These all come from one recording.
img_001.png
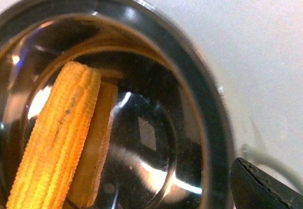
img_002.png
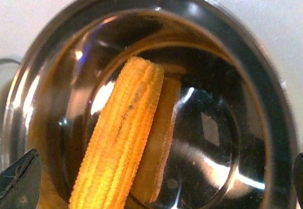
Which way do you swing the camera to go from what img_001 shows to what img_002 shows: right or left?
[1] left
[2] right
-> 1
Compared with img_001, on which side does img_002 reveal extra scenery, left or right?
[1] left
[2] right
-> 1
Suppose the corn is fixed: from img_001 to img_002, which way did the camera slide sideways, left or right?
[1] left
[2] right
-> 1
